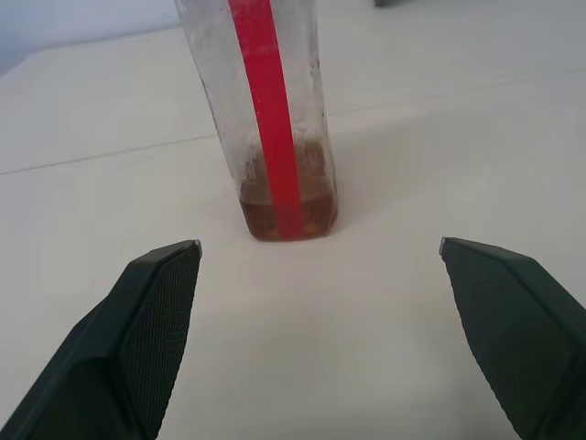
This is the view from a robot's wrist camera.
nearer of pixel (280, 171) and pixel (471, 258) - pixel (471, 258)
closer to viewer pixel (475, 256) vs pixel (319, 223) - pixel (475, 256)
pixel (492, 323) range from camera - 7.6 centimeters
